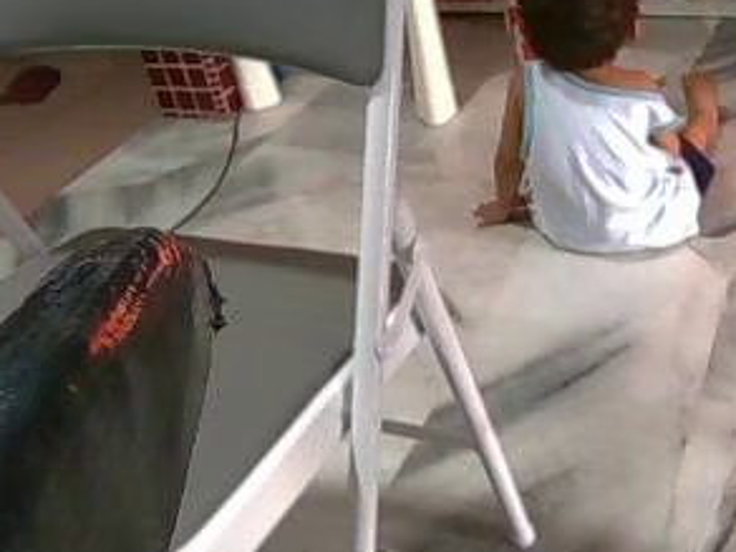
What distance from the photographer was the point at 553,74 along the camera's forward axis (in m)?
1.37

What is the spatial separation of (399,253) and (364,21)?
163mm

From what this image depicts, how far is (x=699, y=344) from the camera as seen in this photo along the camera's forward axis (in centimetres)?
129.0

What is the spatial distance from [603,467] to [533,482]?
84mm

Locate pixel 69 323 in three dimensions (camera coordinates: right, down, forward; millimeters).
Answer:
(-22, 4, 80)

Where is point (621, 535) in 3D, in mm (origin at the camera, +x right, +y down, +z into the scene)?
(273, 281, 1074)

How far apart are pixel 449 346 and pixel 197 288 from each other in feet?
2.42

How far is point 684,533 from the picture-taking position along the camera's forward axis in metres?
1.06

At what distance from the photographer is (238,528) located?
63.7 cm

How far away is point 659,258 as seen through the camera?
145.1 cm

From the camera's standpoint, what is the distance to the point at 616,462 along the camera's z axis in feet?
3.81

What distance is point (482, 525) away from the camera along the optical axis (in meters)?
1.13

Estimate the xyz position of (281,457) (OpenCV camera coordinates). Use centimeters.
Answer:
(-5.5, 11.8, 67.4)

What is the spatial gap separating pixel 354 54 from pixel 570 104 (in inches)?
28.13

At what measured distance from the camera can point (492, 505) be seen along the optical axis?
1152 millimetres

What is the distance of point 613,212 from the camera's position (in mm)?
1416
